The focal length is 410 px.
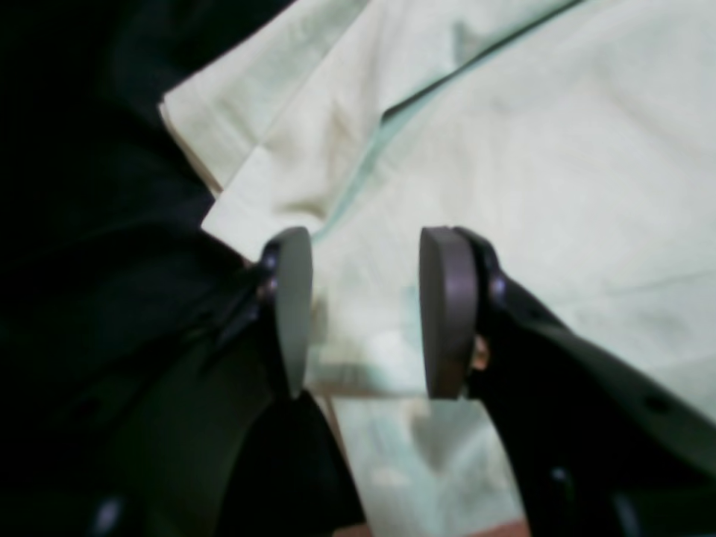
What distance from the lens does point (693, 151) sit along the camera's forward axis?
142 mm

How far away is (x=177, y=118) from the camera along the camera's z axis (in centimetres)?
17.4

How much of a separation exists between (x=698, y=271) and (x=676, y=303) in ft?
0.048

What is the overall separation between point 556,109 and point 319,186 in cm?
9.6

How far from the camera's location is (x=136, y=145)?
195 mm

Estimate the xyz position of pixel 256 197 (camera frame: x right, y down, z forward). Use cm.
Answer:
(-4.2, -3.0, 17.2)

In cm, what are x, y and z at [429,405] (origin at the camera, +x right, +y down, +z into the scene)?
(3.2, 6.0, 17.7)

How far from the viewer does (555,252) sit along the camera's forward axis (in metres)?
0.157

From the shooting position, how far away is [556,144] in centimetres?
15.2

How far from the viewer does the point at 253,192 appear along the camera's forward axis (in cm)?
17.2

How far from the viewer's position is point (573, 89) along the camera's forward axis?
147 millimetres

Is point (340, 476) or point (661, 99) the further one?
point (340, 476)

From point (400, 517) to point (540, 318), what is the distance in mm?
145

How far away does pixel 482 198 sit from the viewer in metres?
0.160

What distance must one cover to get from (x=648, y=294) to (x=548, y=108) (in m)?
0.083

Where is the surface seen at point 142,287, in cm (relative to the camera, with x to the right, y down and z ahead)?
(-10.7, 1.0, 20.5)

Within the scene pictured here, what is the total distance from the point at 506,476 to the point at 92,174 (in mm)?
238

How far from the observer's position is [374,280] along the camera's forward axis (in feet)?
0.577

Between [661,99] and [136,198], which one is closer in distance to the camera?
[661,99]

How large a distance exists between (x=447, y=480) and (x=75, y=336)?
0.655 feet
